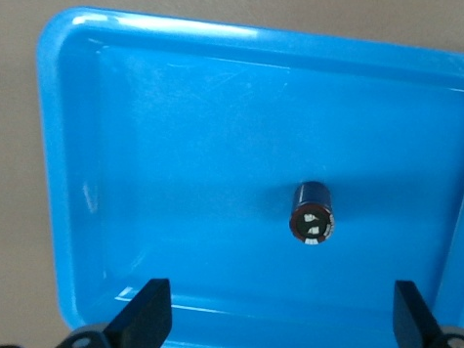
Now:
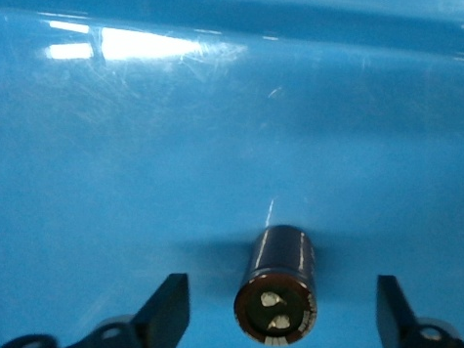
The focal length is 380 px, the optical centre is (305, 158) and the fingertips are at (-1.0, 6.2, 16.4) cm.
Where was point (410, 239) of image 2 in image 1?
[390, 185]
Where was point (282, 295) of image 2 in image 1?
[316, 215]
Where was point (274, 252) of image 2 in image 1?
[309, 194]
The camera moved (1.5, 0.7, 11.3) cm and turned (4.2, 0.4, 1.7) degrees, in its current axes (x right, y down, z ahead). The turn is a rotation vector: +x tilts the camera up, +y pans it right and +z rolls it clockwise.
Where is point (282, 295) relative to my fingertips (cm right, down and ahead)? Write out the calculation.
Match in image 1: (316, 215)
Lens distortion: small
Corrected for the turn = (316, 215) rotated by (-4.2, -0.4, -1.7) degrees = (316, 244)
Disparity in y = 244 - 295 = -51 px
Pixels from centre = 244 - 158 = 86 px
Depth = (focal length × move down - pixels from centre × move ahead) / disparity = (380 × 0.7 - 86 × 11.3) / (-51) = (266 - 971.8) / (-51) = -705.8 / (-51) = 13.8 cm
Right of the camera = (x - centre x) × depth / focal length = (282 - 305) × 13.8 / 380 = -0.8 cm
Down from the camera = (y - centre y) × depth / focal length = (295 - 158) × 13.8 / 380 = 5.0 cm
From the fingertips = (right, down, depth) - fingertips = (-0.8, 5.0, 13.8) - (-1.0, 6.2, 16.4) = (0.2, -1.2, -2.6) cm
If I closed now, would that point be between the fingertips? maybe
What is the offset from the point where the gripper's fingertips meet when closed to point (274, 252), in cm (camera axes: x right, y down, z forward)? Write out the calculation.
Match in image 1: (309, 194)
Lens distortion: small
Corrected for the turn = (309, 194) rotated by (-4.2, -0.4, -1.7) degrees = (308, 222)
Disparity in x = 308 - 274 = 34 px
Pixels from centre = 308 - 305 = 3 px
Depth = (focal length × move right - pixels from centre × move ahead) / disparity = (380 × 1.5 - 3 × 11.3) / 34 = (570 - 33.9) / 34 = 536.1 / 34 = 15.8 cm
Right of the camera = (x - centre x) × depth / focal length = (274 - 305) × 15.8 / 380 = -1.3 cm
Down from the camera = (y - centre y) × depth / focal length = (252 - 158) × 15.8 / 380 = 3.9 cm
From the fingertips = (right, down, depth) - fingertips = (-1.3, 3.9, 15.8) - (-1.0, 6.2, 16.4) = (-0.3, -2.3, -0.6) cm
If I closed now, would that point be between the fingertips? no
